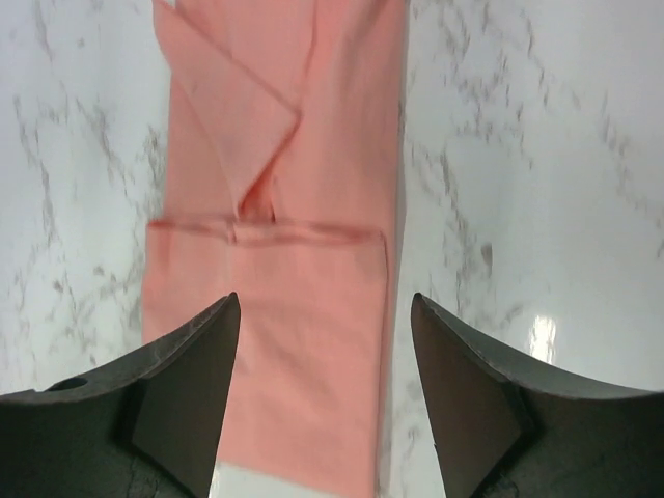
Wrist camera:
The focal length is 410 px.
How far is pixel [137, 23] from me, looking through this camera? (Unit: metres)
That's 0.371 metres.

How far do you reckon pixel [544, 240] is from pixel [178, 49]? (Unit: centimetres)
Best guess: 32.5 centimetres.

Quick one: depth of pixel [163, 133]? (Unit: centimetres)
Pixel [163, 133] sits about 36.4 centimetres away.

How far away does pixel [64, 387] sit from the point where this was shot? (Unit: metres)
0.072 metres from the camera.

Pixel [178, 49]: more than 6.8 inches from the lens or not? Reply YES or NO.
YES

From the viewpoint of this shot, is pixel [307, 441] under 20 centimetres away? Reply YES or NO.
NO

